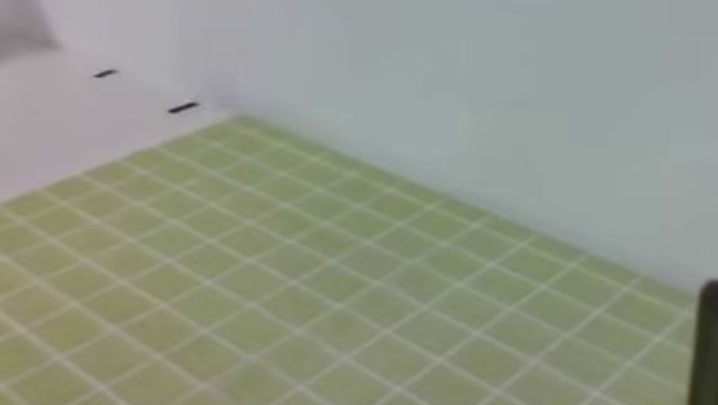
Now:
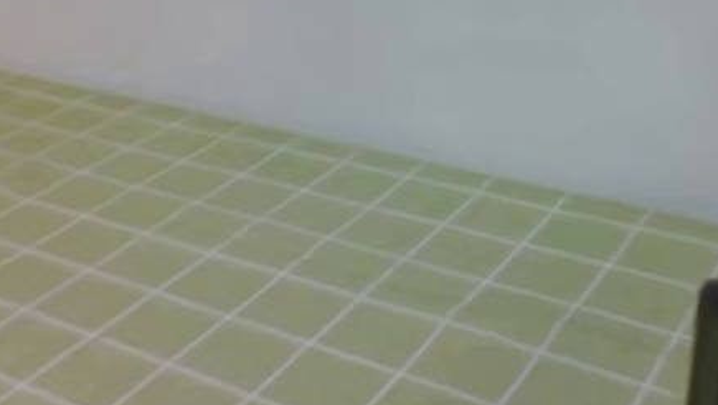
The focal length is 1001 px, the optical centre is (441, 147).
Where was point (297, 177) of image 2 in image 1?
[649, 323]
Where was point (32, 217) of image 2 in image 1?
[434, 327]
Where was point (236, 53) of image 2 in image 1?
[589, 194]
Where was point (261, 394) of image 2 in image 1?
out of view
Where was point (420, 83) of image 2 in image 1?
out of view
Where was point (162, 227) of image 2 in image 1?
[547, 357]
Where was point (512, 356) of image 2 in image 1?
out of view
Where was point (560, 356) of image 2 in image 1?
out of view
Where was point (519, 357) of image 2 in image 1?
out of view
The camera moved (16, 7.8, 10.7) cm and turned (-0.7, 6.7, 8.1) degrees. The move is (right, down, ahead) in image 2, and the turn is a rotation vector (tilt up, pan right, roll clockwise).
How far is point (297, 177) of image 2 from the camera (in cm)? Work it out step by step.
Match in image 1: (649, 323)
Lens distortion: small
Without the rotation = (649, 323) rotated by (0.7, -6.7, -8.1) degrees = (551, 285)
Parallax in x = 551 - 297 = 254 px
Pixels from centre = 551 - 441 = 110 px
Depth = (focal length * move right - pixels from centre * move ahead) / parallax = (1001 * 16 - 110 * 10.7) / 254 = (16016 - 1177) / 254 = 14839 / 254 = 58.4 cm
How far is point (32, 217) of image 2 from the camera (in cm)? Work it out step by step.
Match in image 1: (434, 327)
Lens distortion: small
Without the rotation = (434, 327) rotated by (0.7, -6.7, -8.1) degrees = (342, 323)
Parallax in x = 342 - 32 = 310 px
Pixels from centre = 342 - 441 = -99 px
Depth = (focal length * move right - pixels from centre * move ahead) / parallax = (1001 * 16 - (-99) * 10.7) / 310 = (16016 - (-1059.3)) / 310 = 17075.3 / 310 = 55.1 cm
